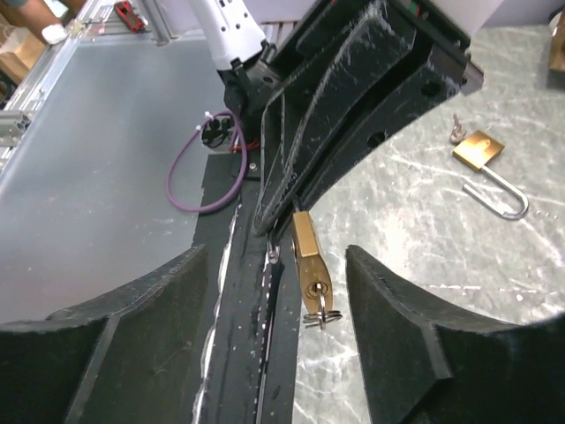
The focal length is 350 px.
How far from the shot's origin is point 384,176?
506mm

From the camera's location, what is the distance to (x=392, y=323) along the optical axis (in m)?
0.083

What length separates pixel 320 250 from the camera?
0.134 m

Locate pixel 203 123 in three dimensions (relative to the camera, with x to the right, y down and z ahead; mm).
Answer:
(-147, -150, 598)

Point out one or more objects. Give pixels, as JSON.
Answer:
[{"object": "ring", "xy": [322, 314]}]

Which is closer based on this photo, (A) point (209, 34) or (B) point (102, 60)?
(A) point (209, 34)

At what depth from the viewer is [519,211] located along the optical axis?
453 mm

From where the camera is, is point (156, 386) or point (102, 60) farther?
point (102, 60)

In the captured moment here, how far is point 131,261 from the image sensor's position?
0.482 meters

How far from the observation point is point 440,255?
1.435ft

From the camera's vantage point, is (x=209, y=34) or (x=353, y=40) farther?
(x=209, y=34)

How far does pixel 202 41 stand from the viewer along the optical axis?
0.720 meters

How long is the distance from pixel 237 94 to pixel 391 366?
0.434 m

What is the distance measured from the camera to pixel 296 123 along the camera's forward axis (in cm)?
18.8

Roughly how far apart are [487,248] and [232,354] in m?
0.340

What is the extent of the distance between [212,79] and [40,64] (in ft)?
1.360

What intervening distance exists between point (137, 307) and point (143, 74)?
720 millimetres

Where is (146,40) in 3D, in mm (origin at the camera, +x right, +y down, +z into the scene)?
(-308, -369, 748)
